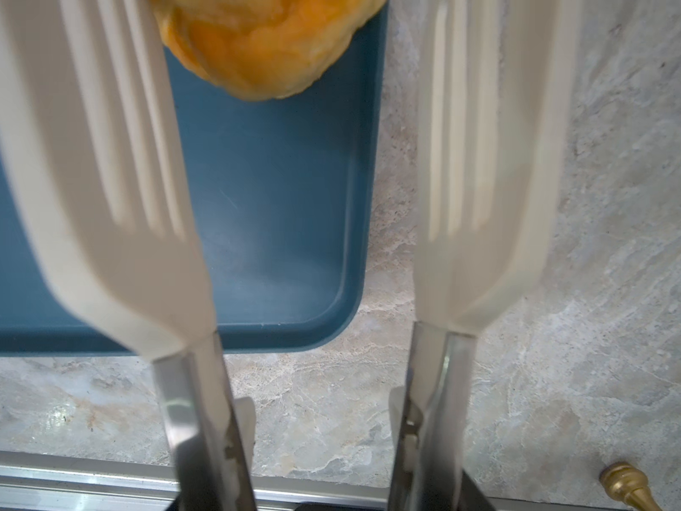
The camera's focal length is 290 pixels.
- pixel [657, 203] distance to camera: 0.16 m.
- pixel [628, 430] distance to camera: 0.22 m.
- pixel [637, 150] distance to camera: 0.15 m.
